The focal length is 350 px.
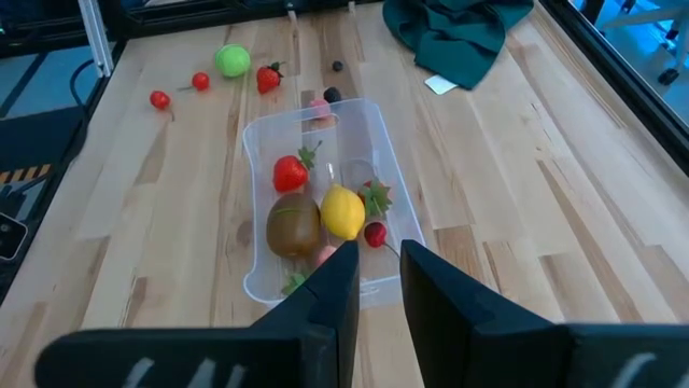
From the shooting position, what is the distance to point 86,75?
0.583 meters

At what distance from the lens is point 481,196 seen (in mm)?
381

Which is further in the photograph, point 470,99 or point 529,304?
point 470,99

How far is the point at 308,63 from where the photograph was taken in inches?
21.41

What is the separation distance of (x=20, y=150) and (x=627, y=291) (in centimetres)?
73.7

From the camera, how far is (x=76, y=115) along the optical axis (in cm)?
50.9

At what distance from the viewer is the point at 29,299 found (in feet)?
1.178

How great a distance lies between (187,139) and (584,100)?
524 mm

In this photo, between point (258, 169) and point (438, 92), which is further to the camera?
point (438, 92)

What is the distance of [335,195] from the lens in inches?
13.83

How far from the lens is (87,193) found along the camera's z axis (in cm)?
43.2

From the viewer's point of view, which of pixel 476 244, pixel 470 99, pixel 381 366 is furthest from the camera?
pixel 470 99

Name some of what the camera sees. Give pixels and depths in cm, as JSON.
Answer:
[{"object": "yellow lemon", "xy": [343, 210], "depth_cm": 34.1}, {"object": "brown kiwi", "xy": [291, 224], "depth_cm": 33.3}]

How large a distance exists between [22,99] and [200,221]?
0.442 m

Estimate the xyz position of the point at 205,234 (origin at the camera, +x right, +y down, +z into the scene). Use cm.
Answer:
(-16.0, 4.2, 38.4)

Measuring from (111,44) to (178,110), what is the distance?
0.261m

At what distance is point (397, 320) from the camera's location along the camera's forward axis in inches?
12.41

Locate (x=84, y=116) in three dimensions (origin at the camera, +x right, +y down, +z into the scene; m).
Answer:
(-0.392, -0.116, 0.511)
